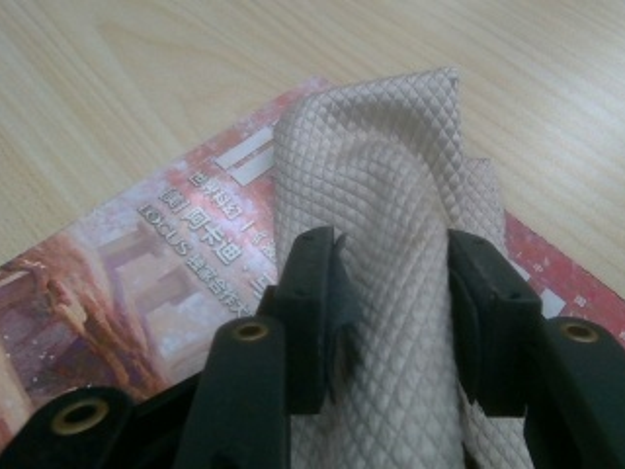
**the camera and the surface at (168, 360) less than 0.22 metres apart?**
Yes.

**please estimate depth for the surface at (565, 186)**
About 144 millimetres.

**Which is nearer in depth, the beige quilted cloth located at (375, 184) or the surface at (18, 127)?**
The beige quilted cloth located at (375, 184).

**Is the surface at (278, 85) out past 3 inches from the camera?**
Yes.

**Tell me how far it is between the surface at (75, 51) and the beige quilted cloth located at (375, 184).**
About 141 millimetres.

